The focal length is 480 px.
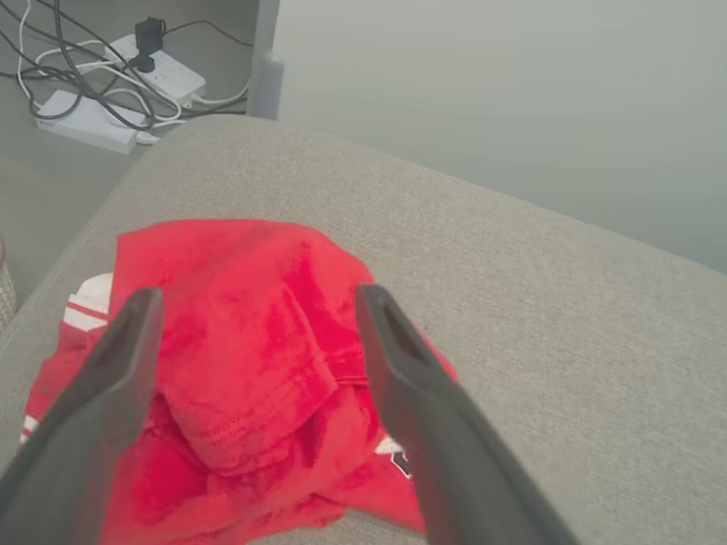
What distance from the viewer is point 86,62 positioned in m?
0.975

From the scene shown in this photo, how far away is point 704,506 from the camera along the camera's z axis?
32.7cm

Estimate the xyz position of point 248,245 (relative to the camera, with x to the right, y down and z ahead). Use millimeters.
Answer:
(-53, -12, 221)

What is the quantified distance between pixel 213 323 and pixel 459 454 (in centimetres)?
13.7

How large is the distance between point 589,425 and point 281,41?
63.4cm

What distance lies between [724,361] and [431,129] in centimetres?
48.2

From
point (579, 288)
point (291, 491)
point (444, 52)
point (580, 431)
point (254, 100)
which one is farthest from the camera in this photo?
point (254, 100)

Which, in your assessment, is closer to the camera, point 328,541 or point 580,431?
point 328,541

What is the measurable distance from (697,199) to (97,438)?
33.45 inches

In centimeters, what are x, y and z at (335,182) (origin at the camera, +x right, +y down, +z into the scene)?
(-2.5, -7.8, 42.6)

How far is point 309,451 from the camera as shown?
7.56 inches

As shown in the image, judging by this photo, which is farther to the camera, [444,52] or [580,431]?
[444,52]

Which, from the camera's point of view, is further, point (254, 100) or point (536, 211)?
point (254, 100)

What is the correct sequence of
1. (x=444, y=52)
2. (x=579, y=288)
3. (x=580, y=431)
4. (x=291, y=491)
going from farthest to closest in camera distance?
1. (x=444, y=52)
2. (x=579, y=288)
3. (x=580, y=431)
4. (x=291, y=491)

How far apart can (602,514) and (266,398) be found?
23.0cm

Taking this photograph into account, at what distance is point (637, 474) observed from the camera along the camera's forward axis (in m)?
0.326

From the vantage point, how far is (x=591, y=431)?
33.6cm

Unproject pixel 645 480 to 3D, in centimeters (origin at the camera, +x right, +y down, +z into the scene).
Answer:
(16.9, 12.6, 32.6)

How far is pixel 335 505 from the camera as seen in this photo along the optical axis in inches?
9.68

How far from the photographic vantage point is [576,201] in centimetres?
79.5

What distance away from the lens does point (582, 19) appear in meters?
0.602

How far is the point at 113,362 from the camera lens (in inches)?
3.03

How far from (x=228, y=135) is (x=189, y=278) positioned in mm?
297
